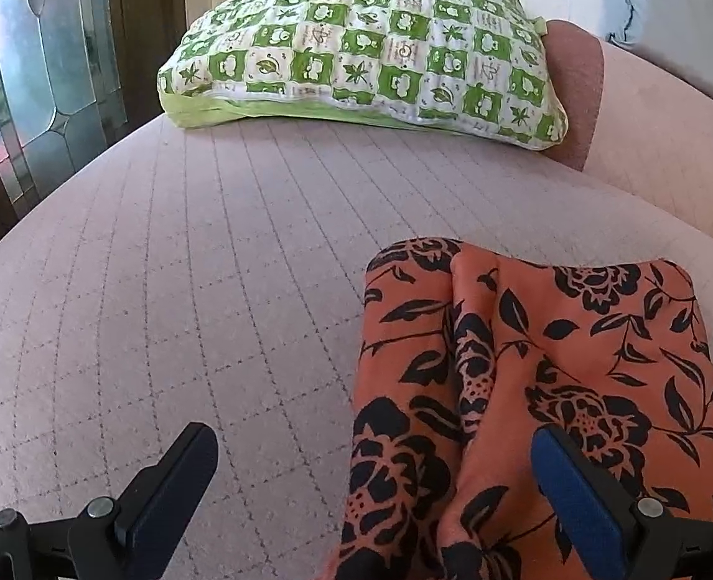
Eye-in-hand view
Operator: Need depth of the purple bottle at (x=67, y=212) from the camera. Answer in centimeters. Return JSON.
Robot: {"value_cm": null}
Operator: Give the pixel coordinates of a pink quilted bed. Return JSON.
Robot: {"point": [155, 294]}
